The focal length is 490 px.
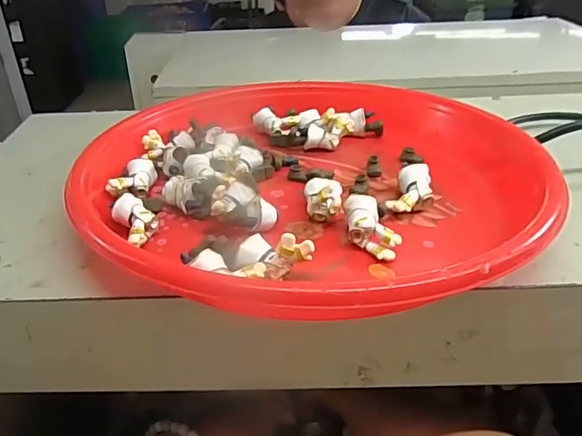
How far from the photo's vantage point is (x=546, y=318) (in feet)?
0.909

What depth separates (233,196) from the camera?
30.7cm

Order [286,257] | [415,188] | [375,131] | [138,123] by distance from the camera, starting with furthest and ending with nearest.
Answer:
1. [375,131]
2. [138,123]
3. [415,188]
4. [286,257]

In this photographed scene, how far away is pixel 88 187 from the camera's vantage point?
0.290m

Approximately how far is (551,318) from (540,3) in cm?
251.2

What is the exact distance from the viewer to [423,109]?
16.30 inches

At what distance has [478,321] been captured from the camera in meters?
0.277

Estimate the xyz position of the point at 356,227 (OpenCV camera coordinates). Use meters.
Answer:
(0.035, 0.005, 0.275)

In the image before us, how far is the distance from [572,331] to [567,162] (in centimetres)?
25.1

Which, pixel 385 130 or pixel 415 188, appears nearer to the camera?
pixel 415 188

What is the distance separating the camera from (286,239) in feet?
0.808

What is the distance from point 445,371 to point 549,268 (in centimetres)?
7.9

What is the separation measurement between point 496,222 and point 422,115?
141 mm

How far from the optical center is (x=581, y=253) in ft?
0.963

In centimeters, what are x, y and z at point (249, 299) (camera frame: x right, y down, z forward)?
(-1.8, 3.4, 20.5)

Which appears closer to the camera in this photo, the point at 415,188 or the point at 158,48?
the point at 415,188

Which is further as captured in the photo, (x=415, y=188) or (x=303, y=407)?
(x=303, y=407)

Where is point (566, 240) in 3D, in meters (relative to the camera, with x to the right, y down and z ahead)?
(0.157, 0.013, 0.305)

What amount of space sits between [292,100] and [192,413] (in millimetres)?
290

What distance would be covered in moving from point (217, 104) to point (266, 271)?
214 mm

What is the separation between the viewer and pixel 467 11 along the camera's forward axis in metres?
2.283

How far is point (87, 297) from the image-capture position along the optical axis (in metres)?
0.250

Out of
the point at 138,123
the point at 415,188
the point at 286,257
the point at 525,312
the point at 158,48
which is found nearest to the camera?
the point at 286,257
